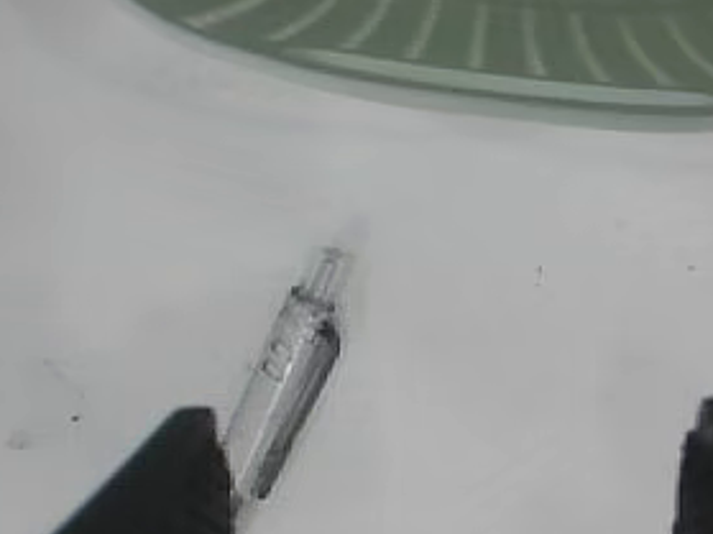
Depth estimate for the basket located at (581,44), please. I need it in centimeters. about 22.8 centimeters
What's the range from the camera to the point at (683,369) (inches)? about 11.1 inches
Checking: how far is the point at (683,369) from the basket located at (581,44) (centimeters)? about 9.0 centimeters
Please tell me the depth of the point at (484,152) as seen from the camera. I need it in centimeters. about 27.6 centimeters
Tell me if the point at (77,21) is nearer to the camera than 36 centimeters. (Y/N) Y
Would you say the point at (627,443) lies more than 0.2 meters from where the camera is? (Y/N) Y
